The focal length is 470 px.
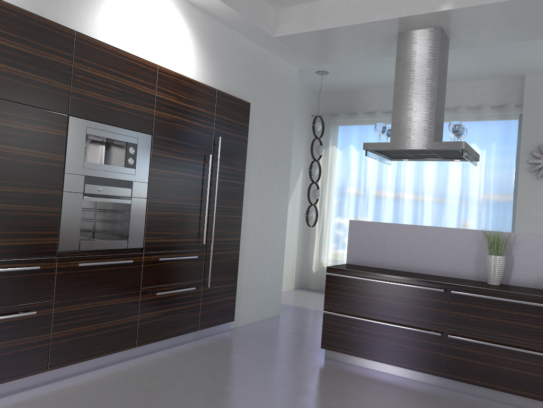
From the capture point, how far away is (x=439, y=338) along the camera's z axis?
3.83 metres

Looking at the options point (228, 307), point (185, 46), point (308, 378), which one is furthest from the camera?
point (228, 307)

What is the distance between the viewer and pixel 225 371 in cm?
384

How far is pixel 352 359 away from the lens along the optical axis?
4275 mm

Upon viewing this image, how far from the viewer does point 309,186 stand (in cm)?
708

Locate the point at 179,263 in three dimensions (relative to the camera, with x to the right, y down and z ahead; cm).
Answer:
(-85, 55, 436)

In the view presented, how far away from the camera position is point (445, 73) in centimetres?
471

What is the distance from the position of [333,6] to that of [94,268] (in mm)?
3350

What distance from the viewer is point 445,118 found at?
284 inches

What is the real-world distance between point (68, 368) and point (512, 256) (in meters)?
3.67

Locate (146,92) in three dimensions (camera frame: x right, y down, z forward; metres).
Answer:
(-1.04, -0.92, 3.91)

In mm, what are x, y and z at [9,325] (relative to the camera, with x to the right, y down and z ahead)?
(-1692, 785, 3034)

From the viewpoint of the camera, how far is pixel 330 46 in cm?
523

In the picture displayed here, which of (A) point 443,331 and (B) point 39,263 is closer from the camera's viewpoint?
(B) point 39,263

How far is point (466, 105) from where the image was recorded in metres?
7.04

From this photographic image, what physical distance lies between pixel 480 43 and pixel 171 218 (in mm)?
3571

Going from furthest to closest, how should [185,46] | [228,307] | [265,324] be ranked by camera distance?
[265,324] > [228,307] > [185,46]

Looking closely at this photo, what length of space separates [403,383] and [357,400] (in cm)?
64

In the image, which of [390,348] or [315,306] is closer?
[390,348]

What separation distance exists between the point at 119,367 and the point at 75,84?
2194 millimetres

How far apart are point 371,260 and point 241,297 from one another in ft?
5.19

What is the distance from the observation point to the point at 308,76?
7487 mm

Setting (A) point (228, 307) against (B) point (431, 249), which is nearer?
(B) point (431, 249)
